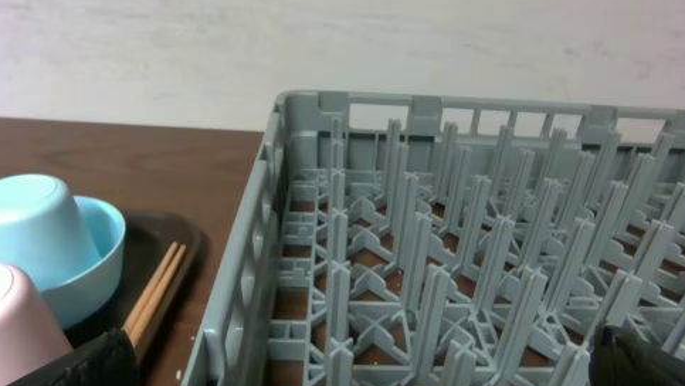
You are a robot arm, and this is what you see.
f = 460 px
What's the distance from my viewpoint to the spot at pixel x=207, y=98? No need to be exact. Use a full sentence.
The z-distance from the camera to the spot at pixel x=207, y=98 is 59 centimeters.
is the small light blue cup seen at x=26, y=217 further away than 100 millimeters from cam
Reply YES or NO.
YES.
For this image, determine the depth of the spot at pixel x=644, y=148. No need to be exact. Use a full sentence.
From the viewpoint of this photo, the spot at pixel x=644, y=148 is 47 centimeters away.
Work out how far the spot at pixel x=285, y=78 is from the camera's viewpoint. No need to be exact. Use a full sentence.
The estimated depth of the spot at pixel x=285, y=78 from the camera is 58 centimeters.
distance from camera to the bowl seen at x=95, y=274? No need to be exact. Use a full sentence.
In this image, the depth of the bowl seen at x=95, y=274 is roughly 30 centimeters.
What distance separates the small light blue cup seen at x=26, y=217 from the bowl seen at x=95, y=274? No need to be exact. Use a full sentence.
The bowl seen at x=95, y=274 lies at a distance from the small light blue cup seen at x=26, y=217 of about 5 centimeters.
